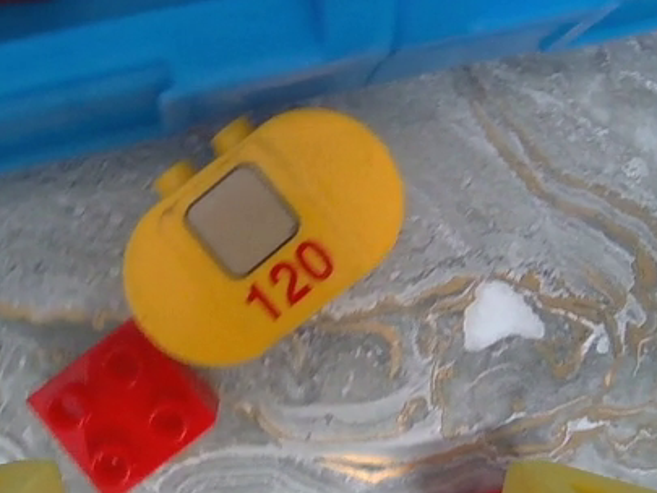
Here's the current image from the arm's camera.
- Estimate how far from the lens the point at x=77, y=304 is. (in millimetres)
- 157mm.
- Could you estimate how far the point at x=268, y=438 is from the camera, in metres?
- 0.164m.
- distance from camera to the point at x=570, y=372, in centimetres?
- 17.3cm.
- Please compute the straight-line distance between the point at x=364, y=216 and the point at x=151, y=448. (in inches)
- 2.8in.
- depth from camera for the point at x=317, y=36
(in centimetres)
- 10.7cm.
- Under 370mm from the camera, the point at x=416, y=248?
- Yes.
